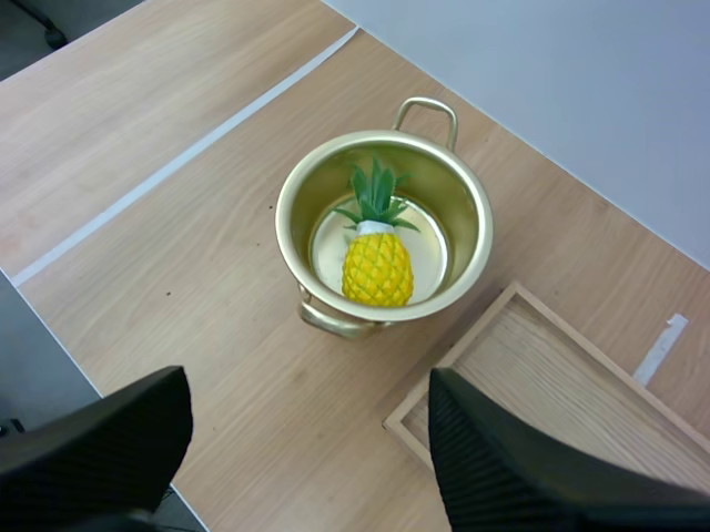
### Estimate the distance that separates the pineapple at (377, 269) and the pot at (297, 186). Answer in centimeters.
approx. 9.1 cm

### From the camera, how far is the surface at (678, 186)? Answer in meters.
approx. 0.360 m

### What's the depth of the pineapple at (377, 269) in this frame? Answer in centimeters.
approx. 32.7 cm

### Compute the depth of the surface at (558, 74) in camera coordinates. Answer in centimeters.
approx. 36.8 cm

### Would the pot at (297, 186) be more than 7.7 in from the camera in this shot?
yes

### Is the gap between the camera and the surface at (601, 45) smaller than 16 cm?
no

